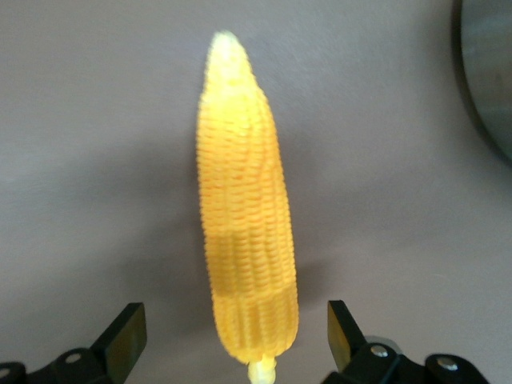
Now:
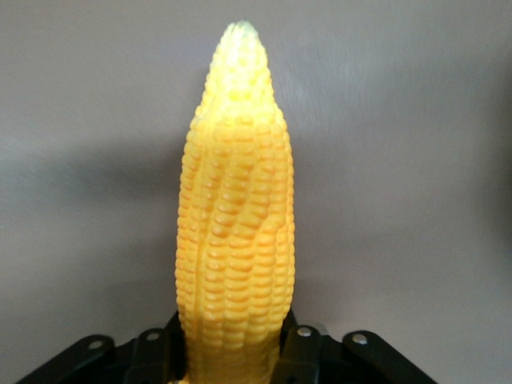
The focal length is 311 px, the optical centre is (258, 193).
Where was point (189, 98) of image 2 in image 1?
[153, 43]
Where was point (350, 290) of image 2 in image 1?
[323, 199]
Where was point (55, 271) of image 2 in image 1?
[65, 213]
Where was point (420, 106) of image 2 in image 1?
[358, 21]
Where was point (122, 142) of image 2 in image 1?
[103, 90]
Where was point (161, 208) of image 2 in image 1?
[145, 145]
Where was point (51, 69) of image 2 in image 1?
[30, 32]
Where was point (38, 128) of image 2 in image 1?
[28, 87]
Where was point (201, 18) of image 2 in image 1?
out of view
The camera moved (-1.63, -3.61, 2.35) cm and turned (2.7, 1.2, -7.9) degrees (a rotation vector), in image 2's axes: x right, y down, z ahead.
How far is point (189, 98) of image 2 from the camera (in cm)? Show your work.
Match in image 1: (153, 43)
Lens distortion: small
Corrected for the turn = (153, 43) rotated by (-2.7, -1.2, 7.9) degrees = (168, 47)
Disparity in y = 47 - 98 = -51 px
Pixels from centre = 47 - 193 = -146 px
Depth = (focal length × move down - pixels from centre × move ahead) / disparity = (311 × (-3.61) - (-146) × 2.35) / (-51) = (-1122.71 - (-343.1)) / (-51) = -779.61 / (-51) = 15.3 cm
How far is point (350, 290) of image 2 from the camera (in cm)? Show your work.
Match in image 1: (323, 199)
Lens distortion: small
Corrected for the turn = (323, 199) rotated by (-2.7, -1.2, 7.9) degrees = (314, 222)
Disparity in y = 222 - 290 = -68 px
Pixels from centre = 222 - 193 = 29 px
Depth = (focal length × move down - pixels from centre × move ahead) / disparity = (311 × (-3.61) - 29 × 2.35) / (-68) = (-1122.71 - 68.15) / (-68) = -1190.86 / (-68) = 17.5 cm
